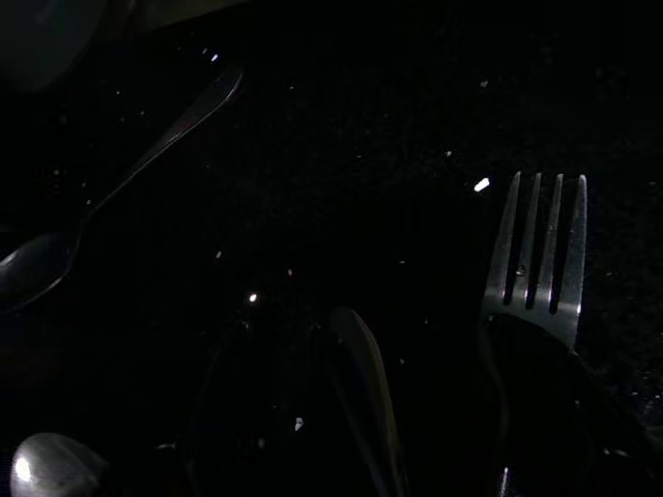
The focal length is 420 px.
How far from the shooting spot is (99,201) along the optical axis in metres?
0.229

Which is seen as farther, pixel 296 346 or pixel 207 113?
pixel 207 113

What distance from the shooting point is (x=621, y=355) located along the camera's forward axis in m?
0.106

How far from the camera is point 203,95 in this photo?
22.0cm

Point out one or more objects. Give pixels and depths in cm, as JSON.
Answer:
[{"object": "fork", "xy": [548, 259], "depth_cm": 11.7}]

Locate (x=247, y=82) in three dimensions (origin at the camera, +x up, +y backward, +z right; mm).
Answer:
(82, -207, -42)

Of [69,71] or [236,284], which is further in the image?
[69,71]

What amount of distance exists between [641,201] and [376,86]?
0.102m

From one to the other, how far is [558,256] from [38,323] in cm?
25.1

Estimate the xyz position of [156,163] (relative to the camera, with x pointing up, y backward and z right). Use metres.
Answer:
(0.044, -0.217, -0.091)

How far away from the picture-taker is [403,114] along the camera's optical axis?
159 mm

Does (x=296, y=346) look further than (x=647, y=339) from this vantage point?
Yes

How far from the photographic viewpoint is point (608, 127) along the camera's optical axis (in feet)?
0.411

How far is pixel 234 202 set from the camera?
0.183 m

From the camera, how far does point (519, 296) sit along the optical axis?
0.117 meters

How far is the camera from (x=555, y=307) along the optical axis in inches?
4.42

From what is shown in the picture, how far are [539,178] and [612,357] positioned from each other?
54 millimetres

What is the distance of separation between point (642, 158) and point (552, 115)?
0.096ft
